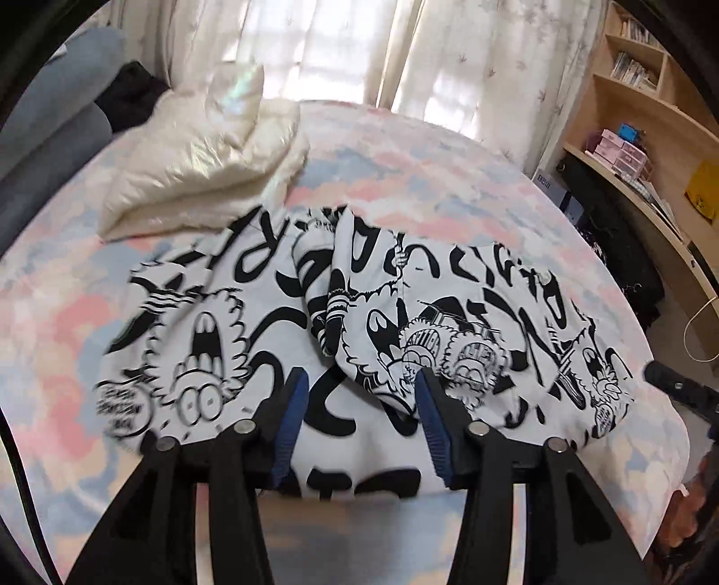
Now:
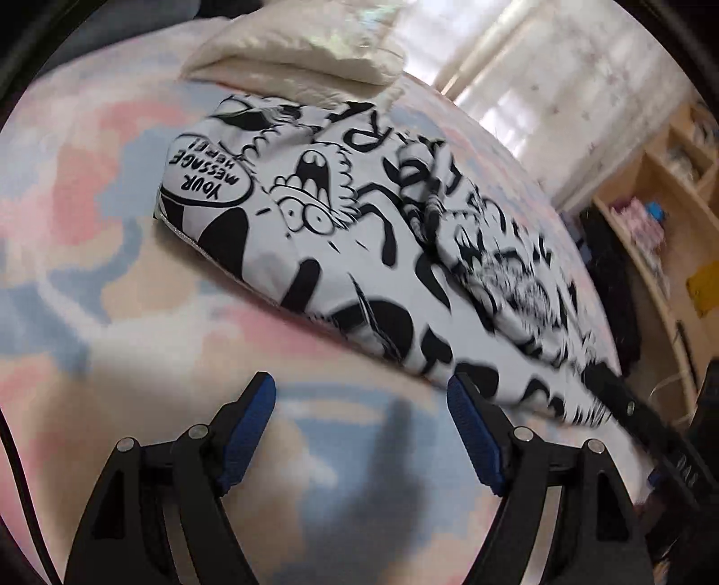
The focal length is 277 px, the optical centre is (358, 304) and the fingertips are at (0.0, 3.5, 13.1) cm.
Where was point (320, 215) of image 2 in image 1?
[211, 396]
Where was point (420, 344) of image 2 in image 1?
[309, 487]
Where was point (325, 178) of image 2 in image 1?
[217, 343]
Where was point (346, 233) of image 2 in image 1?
[234, 404]
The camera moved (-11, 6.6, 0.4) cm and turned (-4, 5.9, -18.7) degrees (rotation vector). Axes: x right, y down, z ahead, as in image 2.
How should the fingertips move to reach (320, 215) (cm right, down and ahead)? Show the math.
Match in image 1: (211, 396)
Lens distortion: too large to triangulate
Depth by eye ≈ 16.2 cm
Right of the camera ≈ -2.3 cm
Down from the camera ≈ -5.4 cm
Offset = (right, down, depth) − fingertips = (-2.3, -5.4, 16.2) − (0.0, 3.5, 13.1) = (-2.3, -8.9, 3.1) cm
Is that point where the fingertips would close? no
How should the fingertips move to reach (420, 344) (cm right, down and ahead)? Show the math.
Match in image 1: (309, 487)
Lens distortion: too large to triangulate
Depth by eye ≈ 14.8 cm
Right of the camera = (x − centre x) × depth ÷ focal length = (420 − 358) × 14.8 ÷ 277 = 3.3 cm
Down from the camera = (y − centre y) × depth ÷ focal length = (344 − 304) × 14.8 ÷ 277 = 2.1 cm
Offset = (right, down, depth) − fingertips = (3.3, 2.1, 14.8) − (0.0, 3.5, 13.1) = (3.3, -1.4, 1.7) cm
Is that point where the fingertips would close? no
